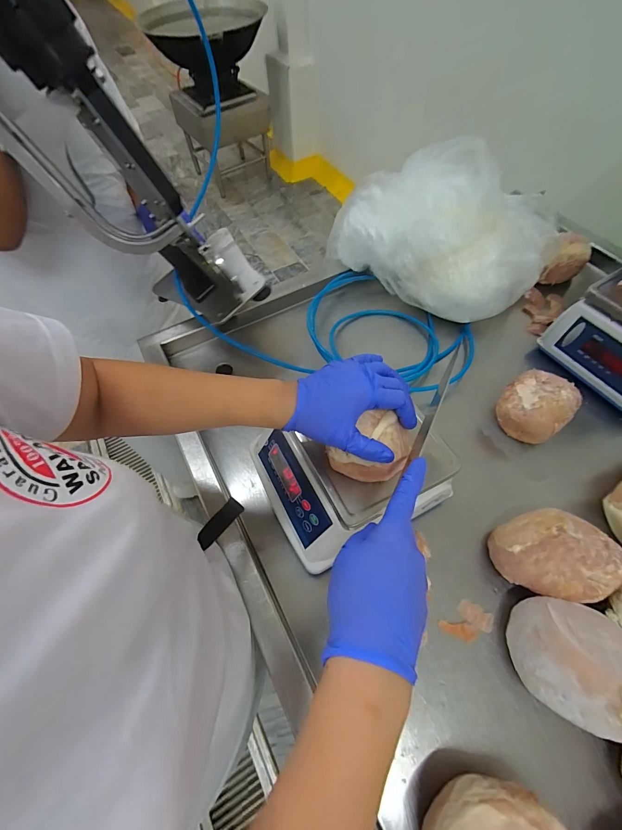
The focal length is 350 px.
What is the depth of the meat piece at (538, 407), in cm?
60.1
